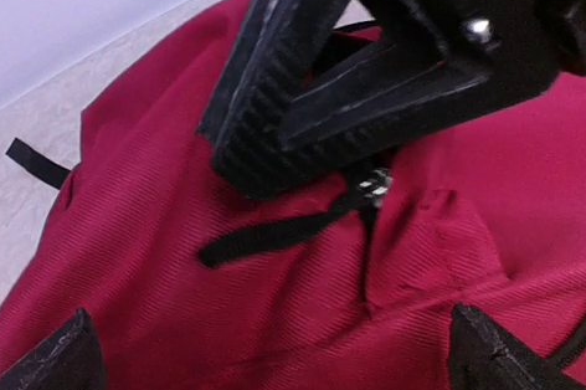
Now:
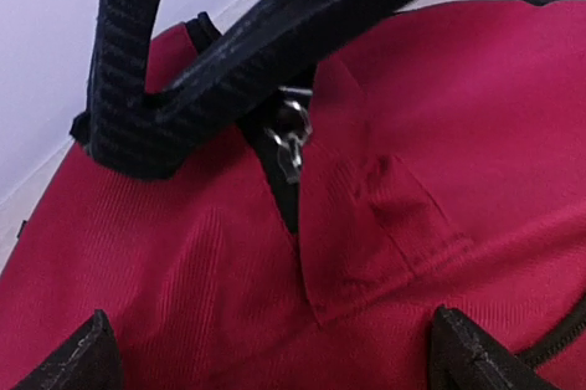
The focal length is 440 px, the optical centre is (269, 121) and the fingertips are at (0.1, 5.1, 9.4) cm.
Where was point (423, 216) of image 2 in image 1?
[476, 248]
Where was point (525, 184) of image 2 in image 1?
[558, 232]
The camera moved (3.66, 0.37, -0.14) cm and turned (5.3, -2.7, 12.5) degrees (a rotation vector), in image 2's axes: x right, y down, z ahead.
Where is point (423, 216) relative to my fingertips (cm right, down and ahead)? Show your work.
Same point in image 1: (476, 248)
Lens distortion: too large to triangulate
Estimated depth ≈ 11.9 cm
Right of the camera ≈ 4.4 cm
Down from the camera ≈ 2.7 cm
From the fingertips = (right, down, depth) - fingertips = (4.4, 2.7, 11.9) - (0.1, 5.1, 9.4) = (4.3, -2.4, 2.5) cm
Would closing now pinch that exact spot? no
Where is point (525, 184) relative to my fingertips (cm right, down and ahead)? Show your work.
Same point in image 1: (558, 232)
Lens distortion: too large to triangulate
Estimated depth ≈ 11.8 cm
Right of the camera ≈ 7.9 cm
Down from the camera ≈ 1.9 cm
From the fingertips = (right, down, depth) - fingertips = (7.9, 1.9, 11.8) - (0.1, 5.1, 9.4) = (7.8, -3.2, 2.4) cm
Would closing now pinch that exact spot? no
